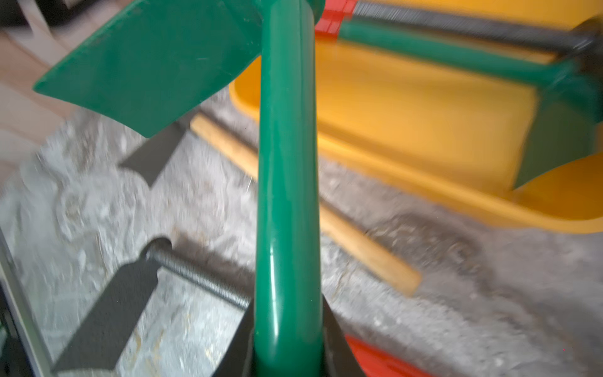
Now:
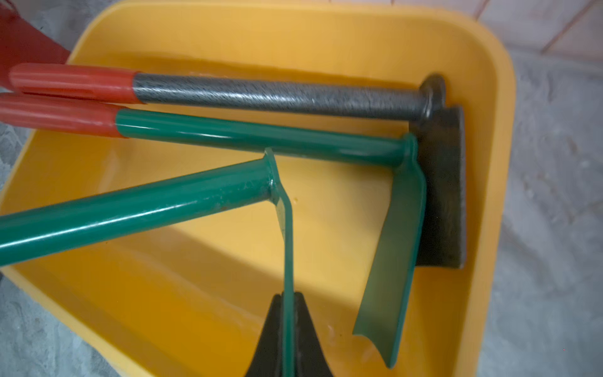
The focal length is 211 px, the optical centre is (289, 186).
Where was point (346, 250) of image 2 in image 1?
[491, 142]
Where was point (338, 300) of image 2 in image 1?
[485, 173]
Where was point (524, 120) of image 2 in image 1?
out of view
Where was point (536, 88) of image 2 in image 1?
out of view
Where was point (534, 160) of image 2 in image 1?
out of view
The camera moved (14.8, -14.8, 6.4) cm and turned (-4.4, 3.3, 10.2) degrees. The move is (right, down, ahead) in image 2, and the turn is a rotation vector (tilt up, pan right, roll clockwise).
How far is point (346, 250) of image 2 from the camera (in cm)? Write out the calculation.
Same point in image 1: (491, 142)
Lens distortion: small
With the camera's turn undone = (491, 142) rotated by (4.4, -3.3, -10.2) degrees = (462, 94)
Disparity in y = 94 - 250 = -156 px
Pixels from centre = 94 - 186 = -92 px
Depth = (focal length * move down - pixels from centre * move ahead) / disparity = (211 * (-14.8) - (-92) * 6.4) / (-156) = (-3122.8 - (-588.8)) / (-156) = -2534 / (-156) = 16.2 cm
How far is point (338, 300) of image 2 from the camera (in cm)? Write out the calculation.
Same point in image 1: (485, 173)
Lens distortion: small, but non-square pixels can throw off triangulation
Depth by eye ≈ 16.5 cm
